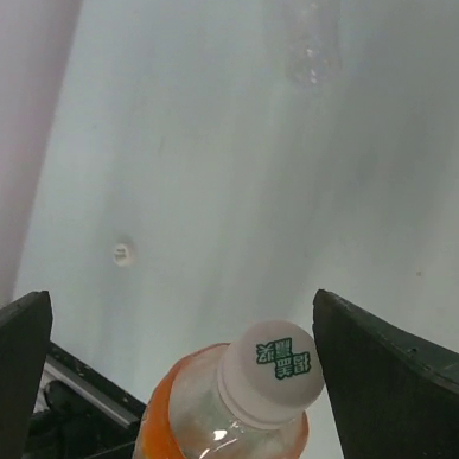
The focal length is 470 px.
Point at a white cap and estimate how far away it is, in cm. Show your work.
Location: (269, 377)
Edges: (229, 408), (312, 340)
Apparent span = √((312 - 229)² + (408 - 340)²) = 107 px
True span ≈ 3.3 cm
Depth = focal length · true span / apparent span = 470 · 3.3 / 107 = 14.5 cm
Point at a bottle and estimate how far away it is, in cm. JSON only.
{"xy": [222, 437], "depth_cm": 15.1}
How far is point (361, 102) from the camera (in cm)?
44.0
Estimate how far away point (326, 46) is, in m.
0.467
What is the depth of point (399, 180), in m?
0.414
